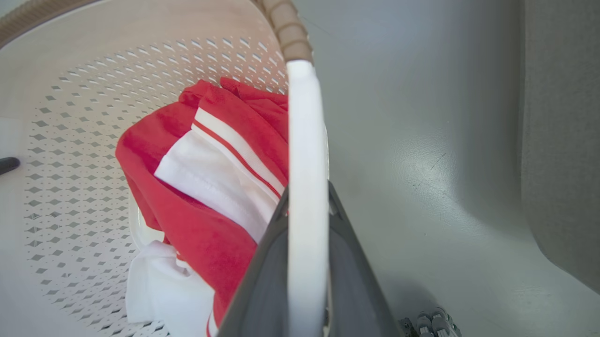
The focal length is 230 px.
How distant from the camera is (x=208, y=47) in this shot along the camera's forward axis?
0.18 m
